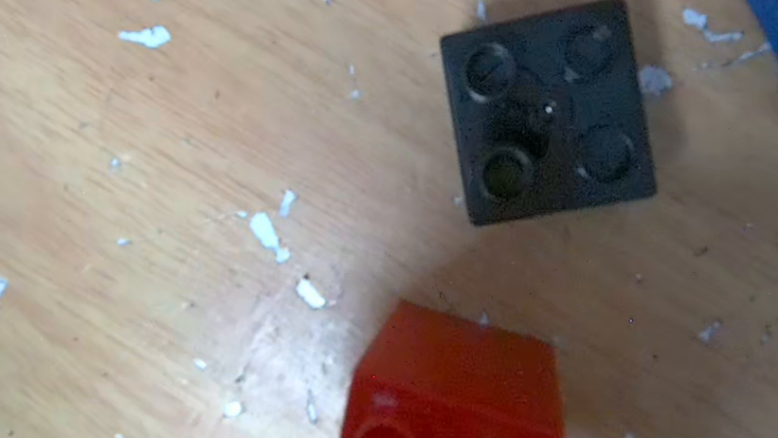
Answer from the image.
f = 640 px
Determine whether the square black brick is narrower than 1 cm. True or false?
false
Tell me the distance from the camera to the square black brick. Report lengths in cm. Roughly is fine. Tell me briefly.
Somewhere near 11 cm.
